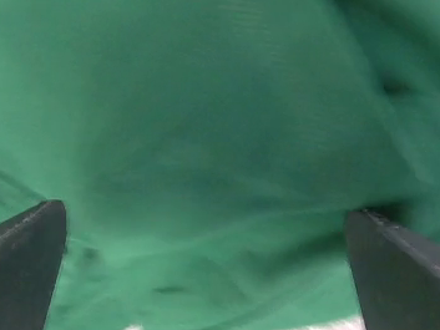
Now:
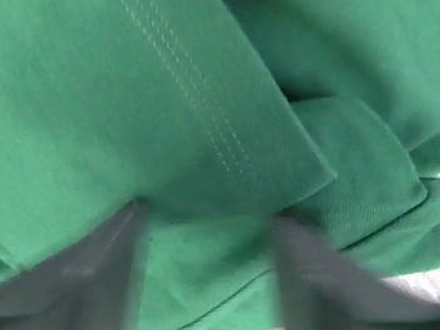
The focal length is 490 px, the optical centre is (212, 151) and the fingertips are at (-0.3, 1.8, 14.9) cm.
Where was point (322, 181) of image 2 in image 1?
[408, 174]
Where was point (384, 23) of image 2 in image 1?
out of view
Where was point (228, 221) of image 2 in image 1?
[310, 211]
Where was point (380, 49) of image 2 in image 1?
out of view
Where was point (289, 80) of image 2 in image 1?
[378, 75]
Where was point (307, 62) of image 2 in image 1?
[395, 59]
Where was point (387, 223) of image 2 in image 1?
out of view
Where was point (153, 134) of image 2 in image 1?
[243, 126]
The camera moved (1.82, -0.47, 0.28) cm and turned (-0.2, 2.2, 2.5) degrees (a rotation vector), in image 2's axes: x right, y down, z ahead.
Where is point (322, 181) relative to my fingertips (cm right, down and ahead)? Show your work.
Same point in image 1: (408, 174)
Lens distortion: small
With the camera's turn undone = (408, 174) rotated by (0.2, -2.2, -2.5) degrees = (387, 164)
Disparity in x = 387 - 322 = 65 px
Pixels from centre = 387 - 212 = 175 px
Depth = (focal length * move right - pixels from centre * move ahead) / disparity = (490 * 1.82 - 175 * 0.28) / 65 = (891.8 - 49) / 65 = 842.8 / 65 = 13.0 cm
Right of the camera = (x - centre x) * depth / focal length = (322 - 212) * 13.0 / 490 = 2.9 cm
Down from the camera = (y - centre y) * depth / focal length = (181 - 151) * 13.0 / 490 = 0.8 cm
Offset = (right, down, depth) - fingertips = (2.9, 0.8, 13.0) - (-0.3, 1.8, 14.9) = (3.2, -1.0, -1.9) cm
If I closed now, would that point be between the fingertips? no
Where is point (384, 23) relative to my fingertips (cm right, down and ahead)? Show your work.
Same point in image 1: out of view, so can't triangulate
Estimated depth ≈ 14.3 cm
Right of the camera = (x - centre x) * depth / focal length = (384 - 212) * 14.3 / 490 = 5.0 cm
Down from the camera = (y - centre y) * depth / focal length = (23 - 151) * 14.3 / 490 = -3.7 cm
Offset = (right, down, depth) - fingertips = (5.0, -3.7, 14.3) - (-0.3, 1.8, 14.9) = (5.3, -5.5, -0.6) cm
If I closed now, would that point be between the fingertips? no
